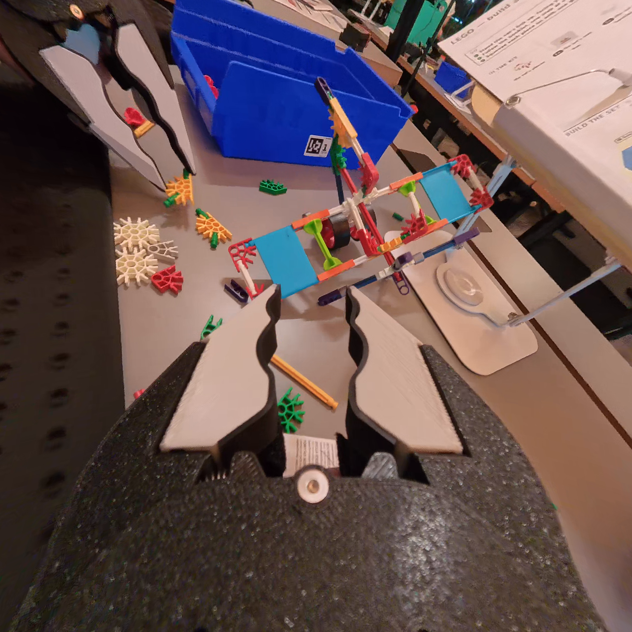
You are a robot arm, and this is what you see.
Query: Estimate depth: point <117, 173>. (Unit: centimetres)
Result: 27 centimetres
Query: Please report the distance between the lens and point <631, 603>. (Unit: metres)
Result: 0.22 metres
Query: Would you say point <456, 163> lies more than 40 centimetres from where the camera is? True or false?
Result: False
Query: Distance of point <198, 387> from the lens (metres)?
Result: 0.08 metres
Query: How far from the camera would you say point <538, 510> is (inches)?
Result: 2 inches
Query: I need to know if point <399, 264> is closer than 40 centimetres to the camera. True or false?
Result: True
